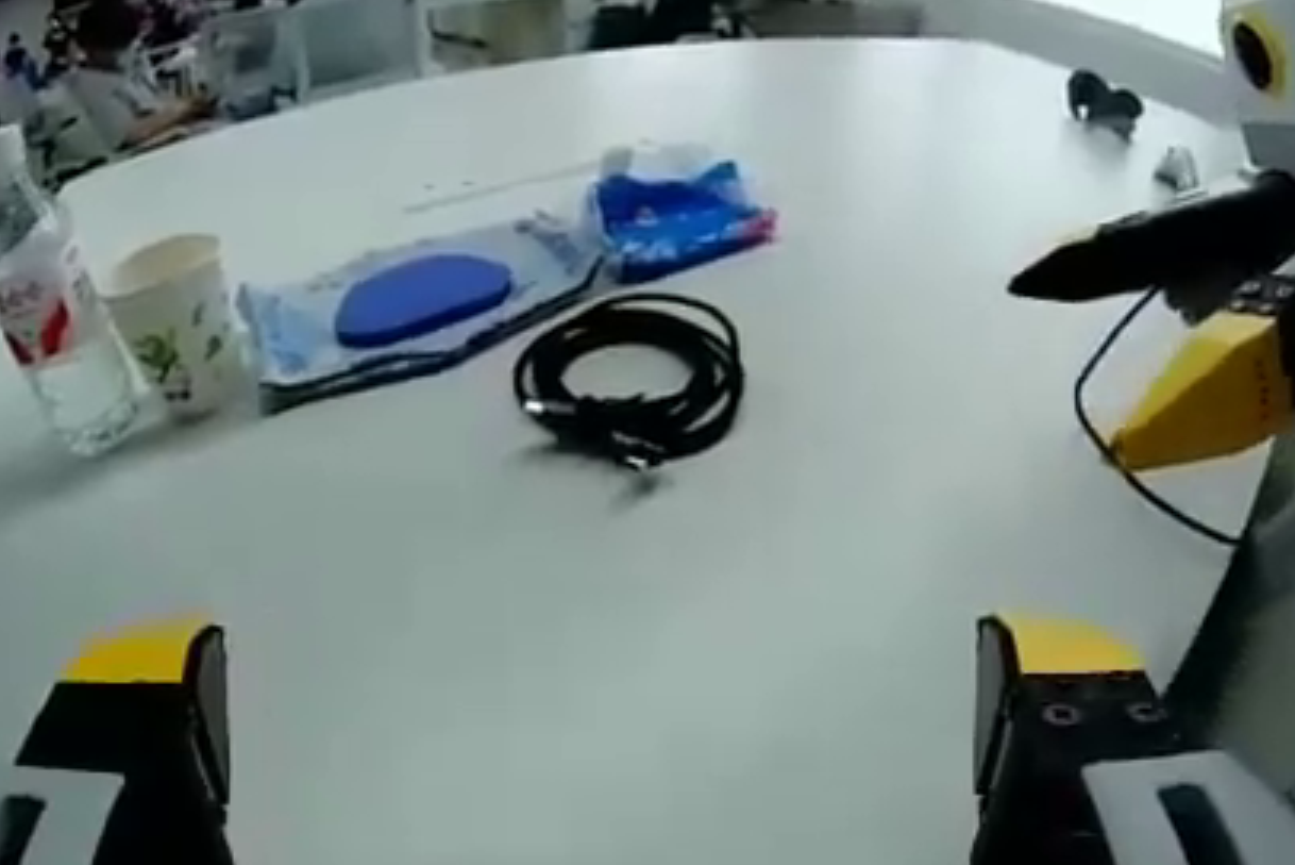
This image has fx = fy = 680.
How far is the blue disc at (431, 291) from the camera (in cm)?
41.3
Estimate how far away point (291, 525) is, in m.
0.26
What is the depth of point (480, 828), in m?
0.16
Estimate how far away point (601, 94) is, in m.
0.87
